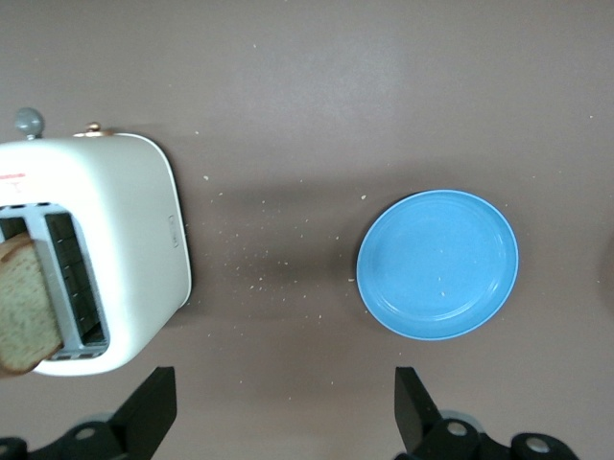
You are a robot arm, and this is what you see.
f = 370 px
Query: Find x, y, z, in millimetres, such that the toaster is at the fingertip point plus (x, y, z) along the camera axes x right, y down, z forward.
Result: (-172, -94, 146)
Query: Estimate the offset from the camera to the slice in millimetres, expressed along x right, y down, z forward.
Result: (-240, 89, 316)
